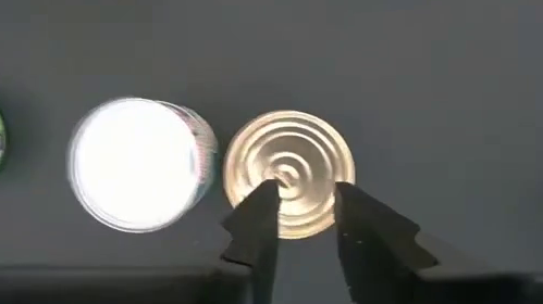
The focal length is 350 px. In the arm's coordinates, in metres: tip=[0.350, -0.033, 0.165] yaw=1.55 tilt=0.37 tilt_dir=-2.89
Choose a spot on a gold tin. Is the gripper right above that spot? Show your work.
Gold tin: at (287, 148)
Spot straight below the gripper: (309, 161)
Gap right in the picture: about -0.015 m
Gap up in the picture: about 0.009 m
Picture right, in the arm's axes = (cos(yaw), sin(yaw)) = (cos(1.55), sin(1.55)) = (0.021, 1.000)
Picture up, in the arm's axes = (-sin(yaw), cos(yaw)) = (-1.000, 0.021)
Move = gap right * picture right + gap up * picture up = -0.015 * (0.021, 1.000) + 0.009 * (-1.000, 0.021) = (-0.009, -0.015) m
Target = tip + move = (0.350, -0.033) + (-0.009, -0.015) = (0.341, -0.048) m
Distance to move = sqrt((-0.009)^2 + (-0.015)^2) = 0.017 m
Lined up (within 0.02 m)? 0.017 < 0.02, so yes
